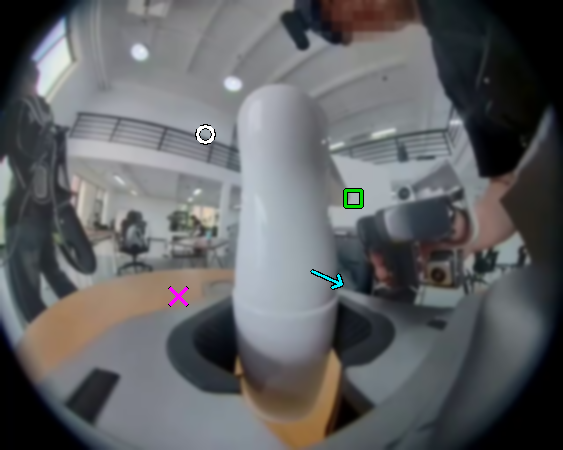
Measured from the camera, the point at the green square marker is 9.3 feet away.
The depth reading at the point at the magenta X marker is 1.6 feet.
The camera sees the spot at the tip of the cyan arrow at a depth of 3.7 feet.
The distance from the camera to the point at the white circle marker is 15.4 feet.
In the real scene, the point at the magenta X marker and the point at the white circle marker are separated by 21.4 feet, point to point.
